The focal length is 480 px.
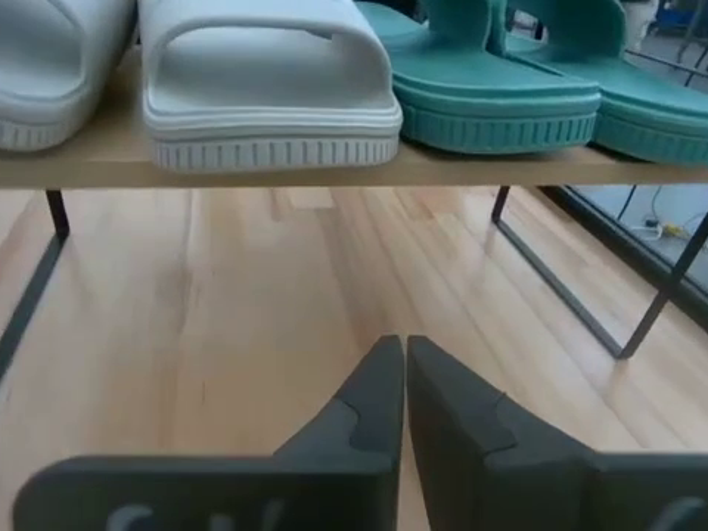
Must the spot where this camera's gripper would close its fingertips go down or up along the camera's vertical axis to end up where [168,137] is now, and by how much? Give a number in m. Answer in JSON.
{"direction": "up", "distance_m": 0.061}

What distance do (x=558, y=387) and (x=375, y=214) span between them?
0.237 m

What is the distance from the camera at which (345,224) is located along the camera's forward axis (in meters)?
0.445

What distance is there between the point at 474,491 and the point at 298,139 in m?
0.136

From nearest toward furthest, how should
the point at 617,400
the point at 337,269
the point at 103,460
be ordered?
the point at 103,460
the point at 617,400
the point at 337,269

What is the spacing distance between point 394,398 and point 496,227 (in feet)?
1.395

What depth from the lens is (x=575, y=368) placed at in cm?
31.7

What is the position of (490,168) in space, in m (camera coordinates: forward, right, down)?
(0.214, 0.062, -0.044)

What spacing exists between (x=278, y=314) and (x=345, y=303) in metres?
0.050

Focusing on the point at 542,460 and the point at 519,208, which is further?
the point at 519,208

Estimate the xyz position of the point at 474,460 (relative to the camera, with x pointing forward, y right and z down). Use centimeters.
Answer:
(6.2, 1.6, 2.6)

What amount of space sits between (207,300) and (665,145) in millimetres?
288

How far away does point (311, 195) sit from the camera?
48.7cm

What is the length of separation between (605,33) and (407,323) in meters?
0.232

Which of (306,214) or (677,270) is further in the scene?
(306,214)

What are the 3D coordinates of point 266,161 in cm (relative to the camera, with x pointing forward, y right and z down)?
(16.9, -3.1, -3.7)

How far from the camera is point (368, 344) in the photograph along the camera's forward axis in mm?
317

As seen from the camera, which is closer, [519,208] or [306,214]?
[306,214]

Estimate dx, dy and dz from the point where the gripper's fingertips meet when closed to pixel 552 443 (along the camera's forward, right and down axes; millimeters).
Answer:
(-50, 12, 3)

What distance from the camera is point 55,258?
14.12 inches

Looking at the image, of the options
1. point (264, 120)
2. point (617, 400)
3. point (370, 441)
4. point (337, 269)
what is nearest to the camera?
point (370, 441)

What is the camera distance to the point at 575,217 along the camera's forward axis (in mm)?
509

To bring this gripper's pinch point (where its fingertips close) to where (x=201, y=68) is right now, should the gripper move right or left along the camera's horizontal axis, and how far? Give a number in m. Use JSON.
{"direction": "left", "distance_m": 0.068}

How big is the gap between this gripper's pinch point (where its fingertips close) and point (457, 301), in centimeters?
26.6

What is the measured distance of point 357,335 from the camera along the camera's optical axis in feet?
1.060

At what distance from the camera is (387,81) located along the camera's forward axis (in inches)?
7.55

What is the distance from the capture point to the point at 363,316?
1.115 ft
